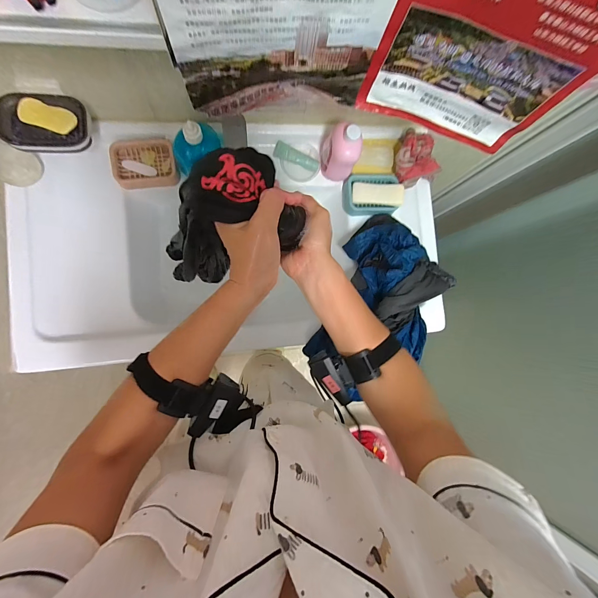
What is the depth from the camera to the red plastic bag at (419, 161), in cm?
68.6
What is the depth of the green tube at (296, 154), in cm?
68.3
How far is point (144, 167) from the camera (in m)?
0.61
